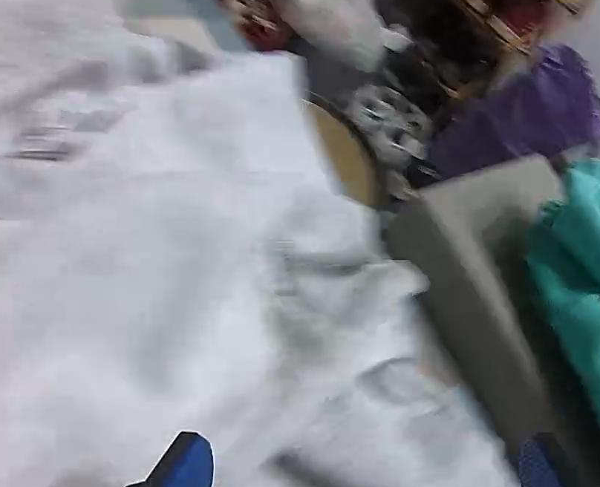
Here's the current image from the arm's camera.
<question>Point (42, 180) or point (227, 151): which one is farther away from the camera?</question>
<answer>That's point (227, 151).</answer>
<question>What's the camera depth reading for point (440, 101), in m?</question>
<answer>1.132m.</answer>
<question>How far is point (325, 30) away from point (193, 81), in m?</question>
<answer>My estimate is 0.811m.</answer>
<question>Depth to point (325, 30), please. (Unit: m)</question>
<answer>About 0.943m from the camera.</answer>
<question>Is point (26, 312) in front of point (193, 81), as seen from the camera? True or false?</question>
<answer>True.</answer>
<question>What is the distance between the camera and point (56, 319), in m?</question>
<answer>Its depth is about 0.154m.</answer>
